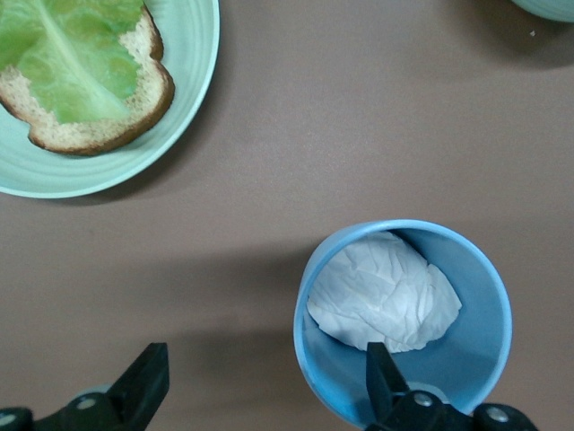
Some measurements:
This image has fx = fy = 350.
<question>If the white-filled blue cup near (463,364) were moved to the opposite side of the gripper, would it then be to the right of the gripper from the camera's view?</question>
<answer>no</answer>
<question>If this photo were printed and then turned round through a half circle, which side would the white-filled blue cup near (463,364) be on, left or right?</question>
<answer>left</answer>
